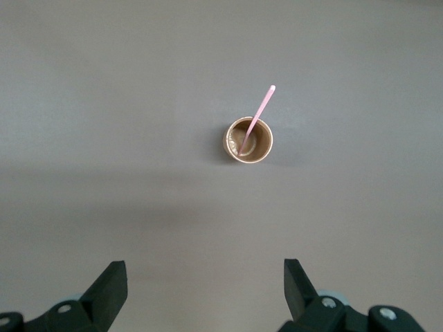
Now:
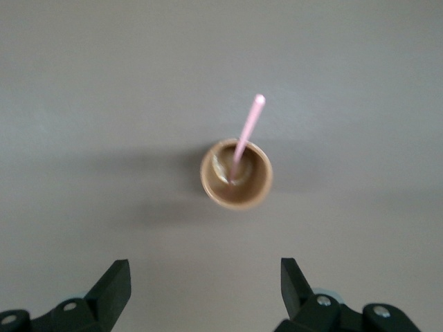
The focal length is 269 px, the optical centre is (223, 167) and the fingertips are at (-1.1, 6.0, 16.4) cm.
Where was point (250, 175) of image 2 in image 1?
[255, 148]
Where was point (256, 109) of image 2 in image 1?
[270, 93]
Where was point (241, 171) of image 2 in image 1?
[247, 146]
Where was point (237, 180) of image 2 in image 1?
[243, 153]
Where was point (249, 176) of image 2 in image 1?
[254, 149]
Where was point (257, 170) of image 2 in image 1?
[261, 143]
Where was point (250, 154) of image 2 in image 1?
[257, 130]
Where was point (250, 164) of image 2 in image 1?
[255, 141]
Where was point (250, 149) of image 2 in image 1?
[259, 125]
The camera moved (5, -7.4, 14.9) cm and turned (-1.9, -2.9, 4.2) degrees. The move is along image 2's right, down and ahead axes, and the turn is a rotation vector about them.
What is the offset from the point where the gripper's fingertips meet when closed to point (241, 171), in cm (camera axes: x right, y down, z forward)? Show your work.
Same point in image 1: (247, 146)
Lens distortion: small
Without the rotation = (247, 146) rotated by (1.9, 2.9, -4.2) degrees = (259, 135)
Parallax in y = 135 - 171 = -36 px
Pixels from centre = 135 - 167 = -32 px
Depth = (focal length × move down - pixels from centre × move ahead) / parallax = (269 × (-7.4) - (-32) × 14.9) / (-36) = (-1990.6 - (-476.8)) / (-36) = -1513.8 / (-36) = 42.0 cm
Right of the camera = (x - centre x) × depth / focal length = (241 - 223) × 42.0 / 269 = 2.8 cm
Down from the camera = (y - centre y) × depth / focal length = (171 - 167) × 42.0 / 269 = 0.6 cm
Offset = (right, down, depth) - fingertips = (2.8, 0.6, 42.0) - (-1.1, 6.0, 16.4) = (3.9, -5.4, 25.6) cm
Would closing now pinch that exact spot? no
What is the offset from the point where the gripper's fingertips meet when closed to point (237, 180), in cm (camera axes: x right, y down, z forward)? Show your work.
Same point in image 1: (243, 153)
Lens distortion: small
Without the rotation = (243, 153) rotated by (1.9, 2.9, -4.2) degrees = (255, 142)
Parallax in y = 142 - 180 = -38 px
Pixels from centre = 142 - 167 = -25 px
Depth = (focal length × move down - pixels from centre × move ahead) / parallax = (269 × (-7.4) - (-25) × 14.9) / (-38) = (-1990.6 - (-372.5)) / (-38) = -1618.1 / (-38) = 42.6 cm
Right of the camera = (x - centre x) × depth / focal length = (237 - 223) × 42.6 / 269 = 2.2 cm
Down from the camera = (y - centre y) × depth / focal length = (180 - 167) × 42.6 / 269 = 2.1 cm
Offset = (right, down, depth) - fingertips = (2.2, 2.1, 42.6) - (-1.1, 6.0, 16.4) = (3.3, -3.9, 26.2) cm
Would closing now pinch that exact spot? no
